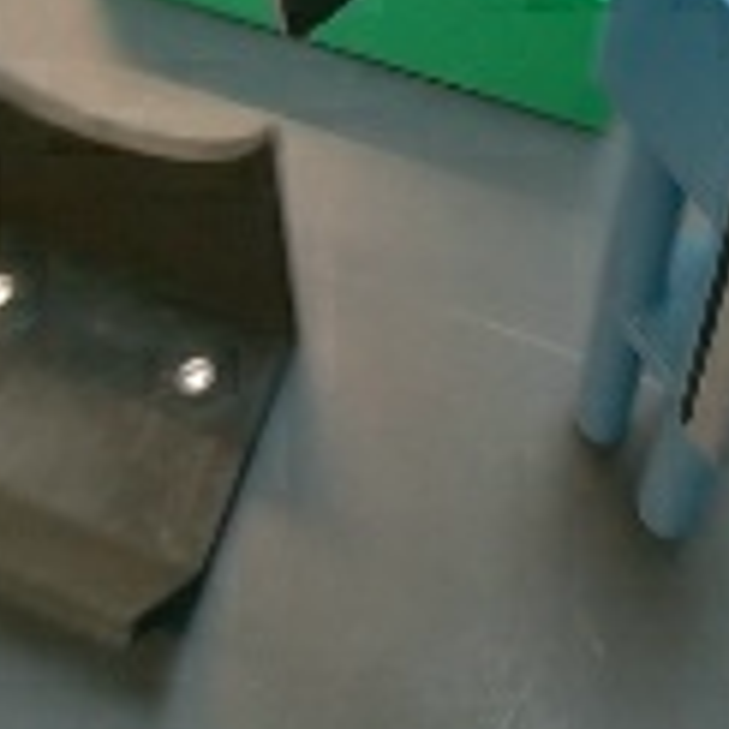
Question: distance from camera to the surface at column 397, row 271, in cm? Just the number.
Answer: 33.8

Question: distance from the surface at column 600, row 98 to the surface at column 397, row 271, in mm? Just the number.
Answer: 96

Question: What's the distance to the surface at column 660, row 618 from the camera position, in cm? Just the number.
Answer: 27.7

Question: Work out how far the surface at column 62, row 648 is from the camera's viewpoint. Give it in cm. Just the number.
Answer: 28.3

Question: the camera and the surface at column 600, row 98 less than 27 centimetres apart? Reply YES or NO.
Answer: NO.

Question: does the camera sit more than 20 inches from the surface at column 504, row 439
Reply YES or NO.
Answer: NO.

